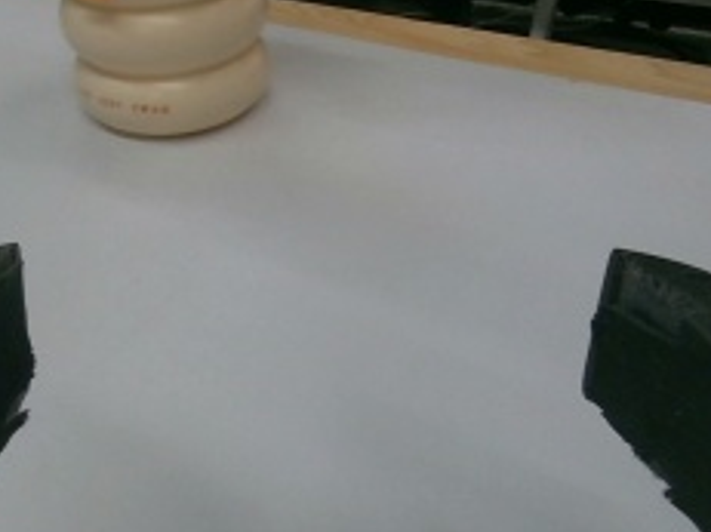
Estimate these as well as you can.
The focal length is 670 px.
Compute the depth of the point at (13, 232) in camera coordinates. Give it in millimetres. Answer in JSON.
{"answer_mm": 259}
Need to know how much deeper the point at (192, 96) is than the point at (377, 413). Give it in millimetres. Answer in JSON.
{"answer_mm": 97}
Calculate the distance from the point at (518, 167) to the point at (192, 96). Give it in millimetres. Answer in JSON.
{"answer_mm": 151}
I'd like the distance from the camera to the point at (377, 127). Give it in millimetres. Answer in JSON.
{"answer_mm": 335}
